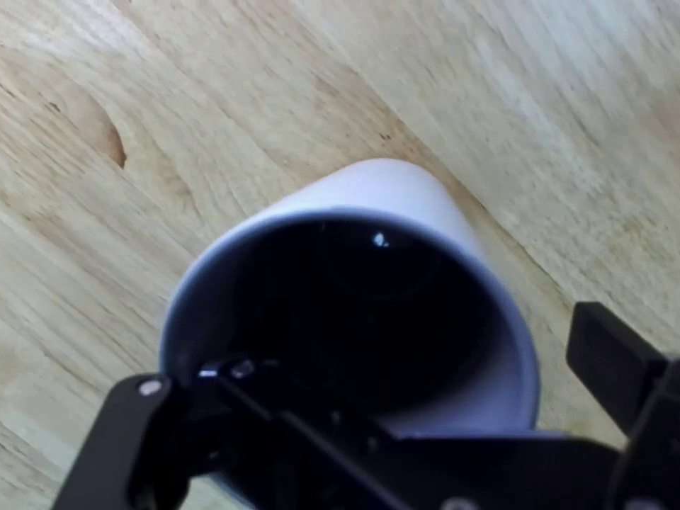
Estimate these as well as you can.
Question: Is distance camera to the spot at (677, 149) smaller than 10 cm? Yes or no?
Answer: no

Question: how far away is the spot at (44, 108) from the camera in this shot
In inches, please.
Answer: approximately 9.0 in

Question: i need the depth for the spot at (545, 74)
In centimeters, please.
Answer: approximately 21.9 cm

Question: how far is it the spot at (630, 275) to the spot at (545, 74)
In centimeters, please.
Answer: approximately 10.1 cm

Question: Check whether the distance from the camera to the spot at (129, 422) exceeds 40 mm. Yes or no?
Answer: yes

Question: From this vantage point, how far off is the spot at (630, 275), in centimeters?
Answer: approximately 24.2 cm

